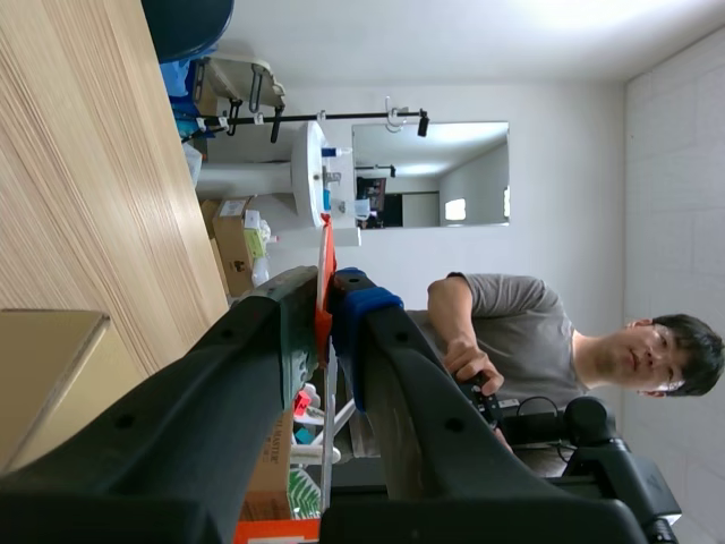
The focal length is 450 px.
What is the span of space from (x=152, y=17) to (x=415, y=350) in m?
0.480

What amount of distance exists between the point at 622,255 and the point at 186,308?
2613mm

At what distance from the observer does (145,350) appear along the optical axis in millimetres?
392

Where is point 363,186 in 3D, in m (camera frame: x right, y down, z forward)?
(-0.039, -0.498, 2.671)

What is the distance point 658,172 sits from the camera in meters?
2.193

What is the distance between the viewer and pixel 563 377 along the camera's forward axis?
112.2cm

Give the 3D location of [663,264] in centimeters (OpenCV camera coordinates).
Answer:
(146.6, -2.3, 218.8)

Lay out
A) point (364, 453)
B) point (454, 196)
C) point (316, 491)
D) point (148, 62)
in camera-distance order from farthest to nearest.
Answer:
point (454, 196)
point (364, 453)
point (316, 491)
point (148, 62)

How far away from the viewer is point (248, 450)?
83 mm

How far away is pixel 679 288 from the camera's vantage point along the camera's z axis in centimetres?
209.1

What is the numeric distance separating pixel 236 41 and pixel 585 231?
2.038 meters

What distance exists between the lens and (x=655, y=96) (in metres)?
2.183

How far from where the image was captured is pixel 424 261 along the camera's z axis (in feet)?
8.327

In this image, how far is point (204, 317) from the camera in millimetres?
545

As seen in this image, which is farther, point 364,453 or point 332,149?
point 332,149

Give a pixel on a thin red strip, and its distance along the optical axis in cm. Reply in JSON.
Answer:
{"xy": [326, 272], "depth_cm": 10.6}

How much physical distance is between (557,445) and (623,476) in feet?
0.659

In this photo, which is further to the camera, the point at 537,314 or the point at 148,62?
the point at 537,314
